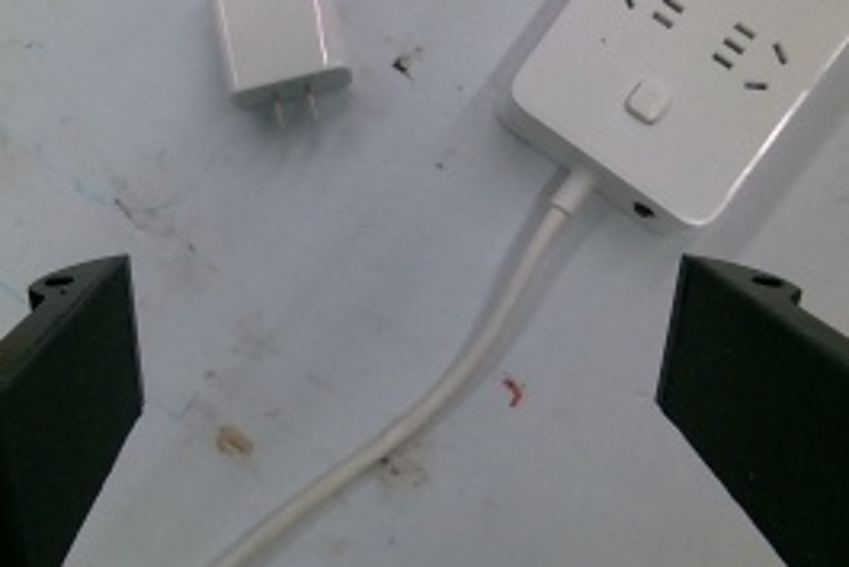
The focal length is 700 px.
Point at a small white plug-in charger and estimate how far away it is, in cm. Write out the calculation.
Position in the image: (286, 59)
Edges: (222, 50), (337, 21)
Size in pixels = sqrt((337 - 222)^2 + (50 - 21)^2) = 119 px
Physical size: about 4.3 cm
Depth = focal length * physical size / size in pixels = 700 * 4.3 / 119 = 25.3 cm
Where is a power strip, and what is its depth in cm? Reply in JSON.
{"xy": [722, 1], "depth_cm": 24.0}
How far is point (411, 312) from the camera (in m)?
0.274
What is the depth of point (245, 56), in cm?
25.3
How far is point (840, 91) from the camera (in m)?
0.264
